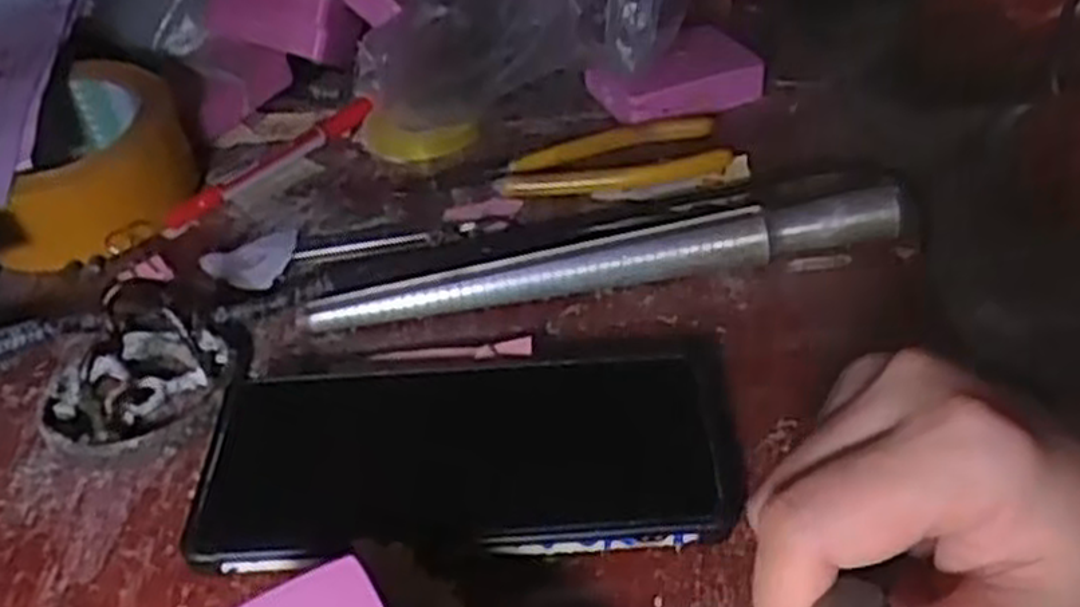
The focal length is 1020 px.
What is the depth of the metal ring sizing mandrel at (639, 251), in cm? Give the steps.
Opposite edges: (297, 323), (904, 211)
Real size: about 24.8 cm
Size in pixels = sqrt((904 - 297)^2 + (323 - 211)^2) = 617 px
Distance = focal length * real size / size in pixels = 1020 * 24.8 / 617 = 41.0 cm
